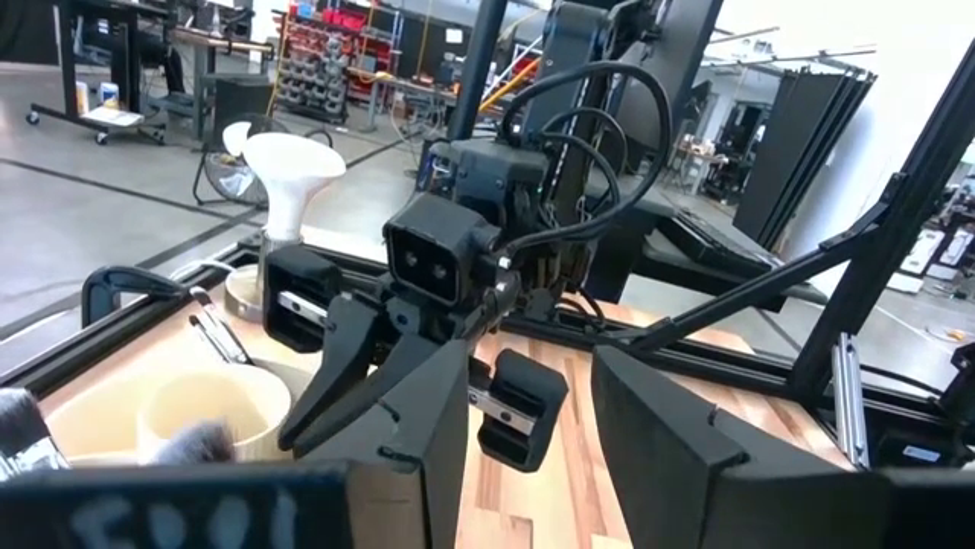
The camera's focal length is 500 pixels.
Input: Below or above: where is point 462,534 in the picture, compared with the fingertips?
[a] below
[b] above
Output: [a] below
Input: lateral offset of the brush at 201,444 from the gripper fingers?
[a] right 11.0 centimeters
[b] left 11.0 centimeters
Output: [b] left 11.0 centimeters
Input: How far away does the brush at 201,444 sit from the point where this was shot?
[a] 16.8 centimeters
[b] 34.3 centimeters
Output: [a] 16.8 centimeters
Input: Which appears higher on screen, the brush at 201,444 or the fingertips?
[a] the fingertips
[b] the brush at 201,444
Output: [a] the fingertips
